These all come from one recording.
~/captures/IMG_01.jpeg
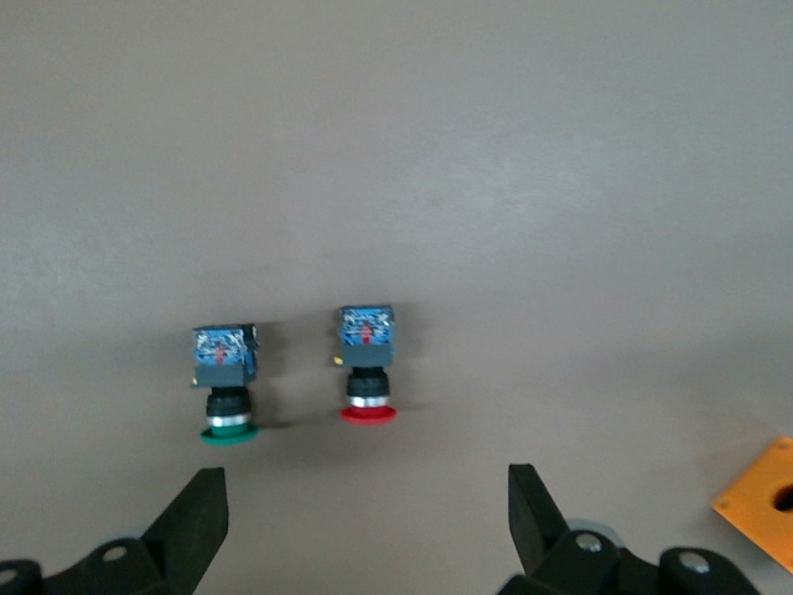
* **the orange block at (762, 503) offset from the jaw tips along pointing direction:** 5.5 in.
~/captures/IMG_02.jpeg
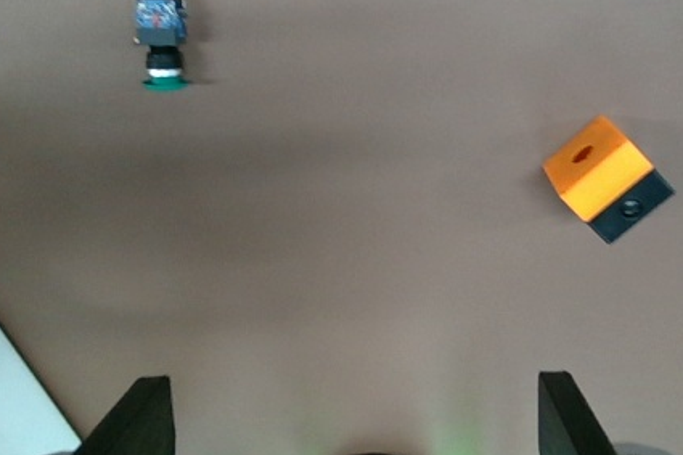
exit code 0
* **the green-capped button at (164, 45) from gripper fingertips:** 17.2 in.
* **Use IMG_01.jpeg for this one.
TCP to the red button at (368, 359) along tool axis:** 5.8 in.
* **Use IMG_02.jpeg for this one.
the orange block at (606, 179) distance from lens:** 20.0 in.
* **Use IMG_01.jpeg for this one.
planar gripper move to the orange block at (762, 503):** 10.0 in right, then 3.6 in down.
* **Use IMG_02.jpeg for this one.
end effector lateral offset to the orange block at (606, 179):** 7.3 in right.
